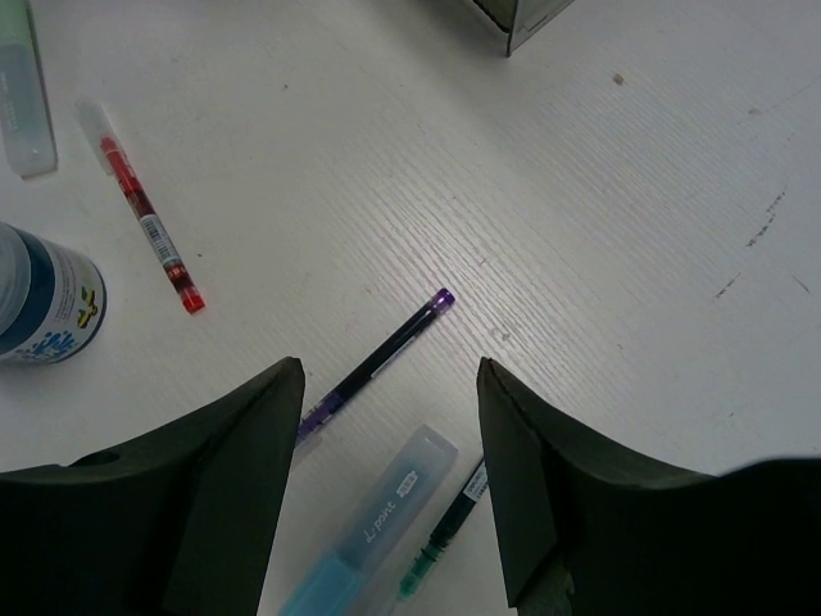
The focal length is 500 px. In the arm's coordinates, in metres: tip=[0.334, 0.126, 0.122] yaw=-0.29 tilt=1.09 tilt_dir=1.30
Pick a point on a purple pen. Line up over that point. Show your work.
Purple pen: pixel (373, 366)
Where the gripper would land: (408, 390)
Offset right in the picture ≈ -0.017 m
Offset up in the picture ≈ 0.012 m
Picture right, in the arm's axes = (cos(yaw), sin(yaw)) = (cos(-0.29), sin(-0.29)) = (0.958, -0.286)
Picture up, in the arm's axes = (-sin(yaw), cos(yaw)) = (0.286, 0.958)
Move = offset right · picture right + offset up · picture up = -0.017 · (0.958, -0.286) + 0.012 · (0.286, 0.958) = (-0.013, 0.016) m
Target = tip + move = (0.334, 0.126) + (-0.013, 0.016) = (0.321, 0.142) m
Distance to move = √((-0.013)² + 0.016²) = 0.021 m
Lined up before moving (within 0.02 m)? 0.021 ≥ 0.02, so no
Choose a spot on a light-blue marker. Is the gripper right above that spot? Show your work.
Light-blue marker: pixel (373, 531)
Where the gripper would land: (408, 390)
Offset right in the picture ≈ -0.015 m
Offset up in the picture ≈ -0.066 m
Picture right, in the arm's axes = (cos(yaw), sin(yaw)) = (cos(-0.29), sin(-0.29)) = (0.958, -0.286)
Picture up, in the arm's axes = (-sin(yaw), cos(yaw)) = (0.286, 0.958)
Move = offset right · picture right + offset up · picture up = -0.015 · (0.958, -0.286) + (-0.066) · (0.286, 0.958) = (-0.033, -0.059) m
Target = tip + move = (0.334, 0.126) + (-0.033, -0.059) = (0.301, 0.067) m
Distance to move = √((-0.033)² + (-0.059)²) = 0.068 m
Lined up (within 0.02 m)? 0.068 ≥ 0.02, so no
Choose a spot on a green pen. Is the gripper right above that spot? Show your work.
Green pen: pixel (443, 540)
Where the gripper would land: (408, 390)
Offset right in the picture ≈ 0.017 m
Offset up in the picture ≈ -0.071 m
Picture right, in the arm's axes = (cos(yaw), sin(yaw)) = (cos(-0.29), sin(-0.29)) = (0.958, -0.286)
Picture up, in the arm's axes = (-sin(yaw), cos(yaw)) = (0.286, 0.958)
Move = offset right · picture right + offset up · picture up = 0.017 · (0.958, -0.286) + (-0.071) · (0.286, 0.958) = (-0.004, -0.073) m
Target = tip + move = (0.334, 0.126) + (-0.004, -0.073) = (0.330, 0.053) m
Distance to move = √((-0.004)² + (-0.073)²) = 0.073 m
Lined up (within 0.02 m)? 0.073 ≥ 0.02, so no
